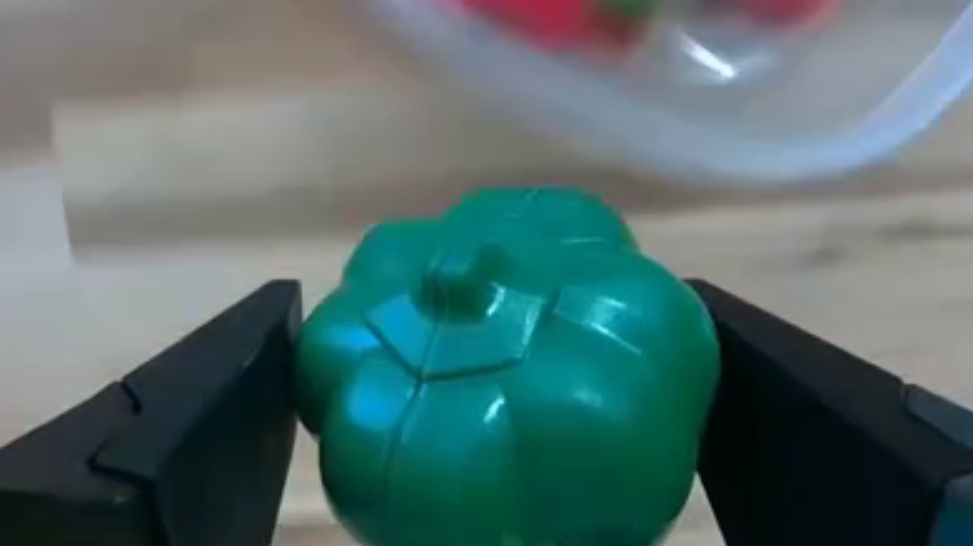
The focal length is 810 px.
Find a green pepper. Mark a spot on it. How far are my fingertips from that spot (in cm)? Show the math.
Where the fingertips would meet: pixel (502, 323), depth ≈ 11.0 cm
Green pepper: pixel (502, 387), depth ≈ 8.0 cm
Ahead = object depth - fingertip depth = 8.0 - 11.0 = -3.0 cm
Right of the fingertips ≈ -0.3 cm
Down from the fingertips ≈ 0.1 cm
Distance = √(ahead² + right² + down²) = √((-3.0)² + (-0.3)² + 0.1²) = 3.0 cm
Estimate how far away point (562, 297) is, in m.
0.09
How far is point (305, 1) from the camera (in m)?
0.22
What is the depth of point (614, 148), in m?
0.22
